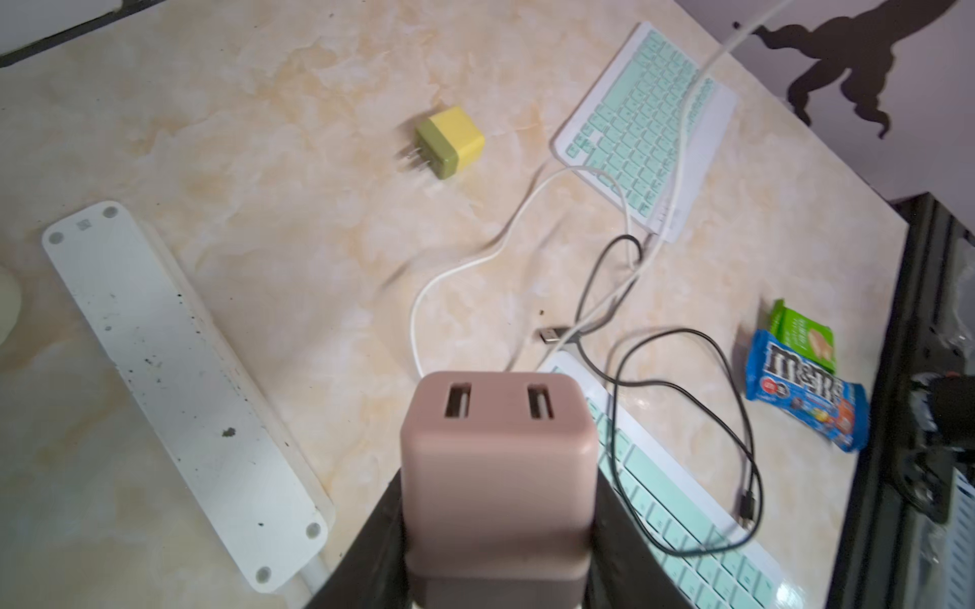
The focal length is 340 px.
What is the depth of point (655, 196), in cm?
34.8
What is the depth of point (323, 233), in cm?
25.3
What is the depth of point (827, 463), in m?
0.315
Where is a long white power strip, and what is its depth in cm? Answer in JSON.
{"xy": [248, 476], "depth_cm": 18.1}
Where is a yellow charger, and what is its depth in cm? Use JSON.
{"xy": [448, 136], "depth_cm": 27.4}
